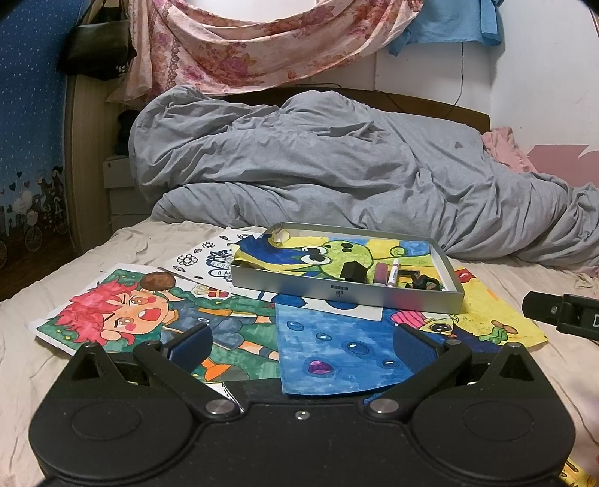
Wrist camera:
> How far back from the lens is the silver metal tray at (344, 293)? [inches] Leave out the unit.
15.2
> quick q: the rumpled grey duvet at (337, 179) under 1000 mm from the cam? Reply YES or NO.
YES
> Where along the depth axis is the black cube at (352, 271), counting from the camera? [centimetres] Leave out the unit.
42.1
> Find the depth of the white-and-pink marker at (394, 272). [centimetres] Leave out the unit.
45.4
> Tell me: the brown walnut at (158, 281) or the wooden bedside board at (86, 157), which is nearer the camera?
brown walnut
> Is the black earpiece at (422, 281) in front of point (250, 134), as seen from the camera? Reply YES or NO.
YES
